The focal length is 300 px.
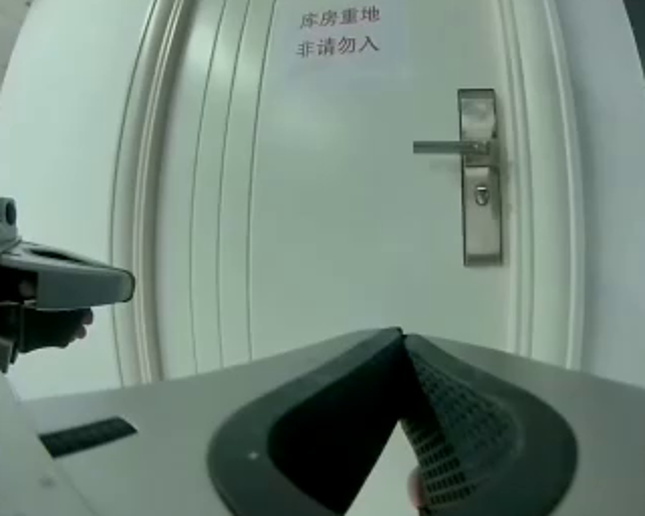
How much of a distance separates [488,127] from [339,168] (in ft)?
0.983

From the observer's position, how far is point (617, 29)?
302mm

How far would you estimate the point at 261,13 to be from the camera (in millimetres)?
621

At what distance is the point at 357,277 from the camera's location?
585mm

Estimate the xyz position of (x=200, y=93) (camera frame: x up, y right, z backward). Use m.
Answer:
(0.385, -0.323, -0.694)

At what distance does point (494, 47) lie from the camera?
1.430 ft

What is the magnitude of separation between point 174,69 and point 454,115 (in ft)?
2.419

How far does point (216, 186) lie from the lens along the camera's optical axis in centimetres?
68.8

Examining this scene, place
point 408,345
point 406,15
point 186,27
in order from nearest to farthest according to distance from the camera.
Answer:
point 408,345
point 406,15
point 186,27

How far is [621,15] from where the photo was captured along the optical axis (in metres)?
0.291

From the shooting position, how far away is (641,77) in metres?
0.304

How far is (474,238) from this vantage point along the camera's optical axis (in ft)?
1.619

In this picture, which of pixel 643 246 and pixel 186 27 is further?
pixel 186 27

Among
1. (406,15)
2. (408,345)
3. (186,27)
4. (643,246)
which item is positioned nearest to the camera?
(408,345)

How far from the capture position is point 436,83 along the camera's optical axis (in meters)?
0.491

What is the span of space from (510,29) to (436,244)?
0.453 m

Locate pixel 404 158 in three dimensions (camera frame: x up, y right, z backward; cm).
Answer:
(18.4, 14.8, -53.1)

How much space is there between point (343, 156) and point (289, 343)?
0.394 meters

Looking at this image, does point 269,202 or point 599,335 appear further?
point 269,202

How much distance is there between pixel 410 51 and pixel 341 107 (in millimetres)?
187

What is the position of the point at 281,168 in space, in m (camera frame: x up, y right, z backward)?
(0.181, -0.090, -0.625)
